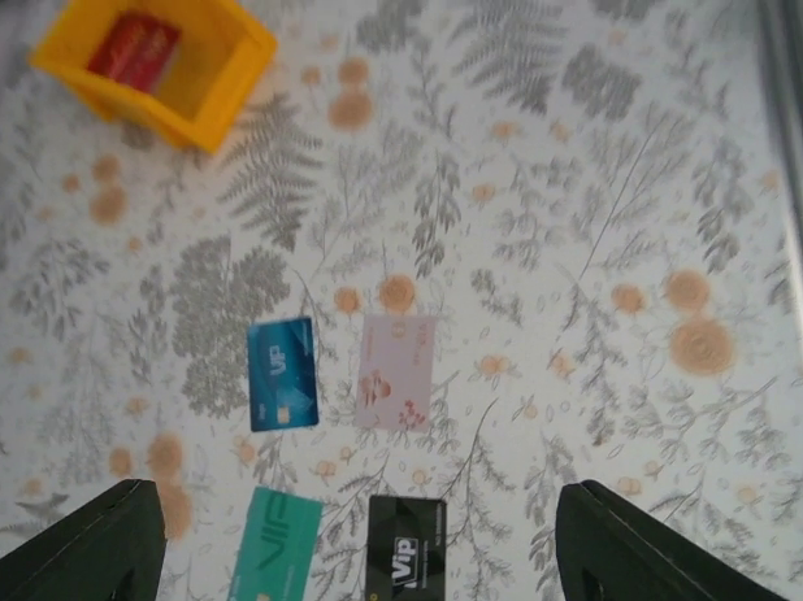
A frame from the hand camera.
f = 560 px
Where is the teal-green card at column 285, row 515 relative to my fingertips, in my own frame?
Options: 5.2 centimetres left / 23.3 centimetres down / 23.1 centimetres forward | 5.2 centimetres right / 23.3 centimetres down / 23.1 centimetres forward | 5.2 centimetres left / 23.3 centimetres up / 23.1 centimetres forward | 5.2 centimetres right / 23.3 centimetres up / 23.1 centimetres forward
5.2 centimetres left / 23.3 centimetres down / 23.1 centimetres forward
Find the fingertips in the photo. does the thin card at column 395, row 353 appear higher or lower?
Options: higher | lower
higher
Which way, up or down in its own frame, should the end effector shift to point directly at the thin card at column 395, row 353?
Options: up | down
down
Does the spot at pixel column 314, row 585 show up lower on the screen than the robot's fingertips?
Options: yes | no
yes
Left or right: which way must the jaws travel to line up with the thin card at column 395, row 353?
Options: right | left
right
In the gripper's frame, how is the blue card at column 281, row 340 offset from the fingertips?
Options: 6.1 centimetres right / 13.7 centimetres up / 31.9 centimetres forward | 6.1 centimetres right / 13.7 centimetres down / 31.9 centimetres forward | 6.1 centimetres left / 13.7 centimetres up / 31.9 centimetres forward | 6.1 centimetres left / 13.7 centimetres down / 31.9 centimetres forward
6.1 centimetres left / 13.7 centimetres down / 31.9 centimetres forward
